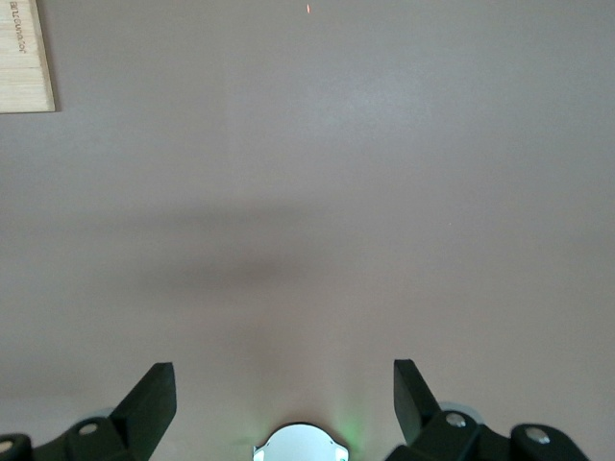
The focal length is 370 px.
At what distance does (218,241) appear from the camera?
0.641 meters

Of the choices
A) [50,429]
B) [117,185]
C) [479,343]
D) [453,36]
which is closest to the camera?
[453,36]

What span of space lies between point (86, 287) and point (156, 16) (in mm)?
471

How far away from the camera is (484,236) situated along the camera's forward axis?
2.079ft

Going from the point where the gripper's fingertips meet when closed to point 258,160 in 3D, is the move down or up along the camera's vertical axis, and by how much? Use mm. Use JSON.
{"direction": "up", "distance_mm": 176}

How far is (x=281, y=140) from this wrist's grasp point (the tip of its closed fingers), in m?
0.486

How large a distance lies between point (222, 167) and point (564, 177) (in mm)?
565

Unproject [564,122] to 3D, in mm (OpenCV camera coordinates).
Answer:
(408, -176, 590)

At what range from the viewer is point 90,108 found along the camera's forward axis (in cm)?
59.2

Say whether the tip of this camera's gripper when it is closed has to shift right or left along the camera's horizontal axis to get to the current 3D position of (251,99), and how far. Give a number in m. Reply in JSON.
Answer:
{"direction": "left", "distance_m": 0.082}

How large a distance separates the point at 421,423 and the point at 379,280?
1.795 ft

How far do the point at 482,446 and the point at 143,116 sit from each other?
63.5cm

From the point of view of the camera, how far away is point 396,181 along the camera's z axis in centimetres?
61.5

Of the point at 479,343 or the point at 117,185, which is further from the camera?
the point at 479,343

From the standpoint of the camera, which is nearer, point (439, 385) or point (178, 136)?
point (178, 136)

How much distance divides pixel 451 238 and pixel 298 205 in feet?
0.877

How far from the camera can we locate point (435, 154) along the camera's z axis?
60.3cm

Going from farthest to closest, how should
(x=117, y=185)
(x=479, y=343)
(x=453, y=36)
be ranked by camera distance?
(x=479, y=343) > (x=117, y=185) > (x=453, y=36)

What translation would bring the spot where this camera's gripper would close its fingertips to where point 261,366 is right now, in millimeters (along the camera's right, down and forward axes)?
(-79, 192, 531)

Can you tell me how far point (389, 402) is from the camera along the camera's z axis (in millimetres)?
710

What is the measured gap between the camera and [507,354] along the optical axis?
68.4 centimetres

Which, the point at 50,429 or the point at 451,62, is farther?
the point at 50,429

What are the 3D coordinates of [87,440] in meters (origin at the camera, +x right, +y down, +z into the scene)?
(-0.060, 0.056, 0.099)

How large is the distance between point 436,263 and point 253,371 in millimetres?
390

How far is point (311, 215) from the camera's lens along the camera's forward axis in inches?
24.76

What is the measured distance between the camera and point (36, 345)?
69.0 cm

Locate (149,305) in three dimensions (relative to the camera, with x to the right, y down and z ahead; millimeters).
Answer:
(-290, 134, 669)
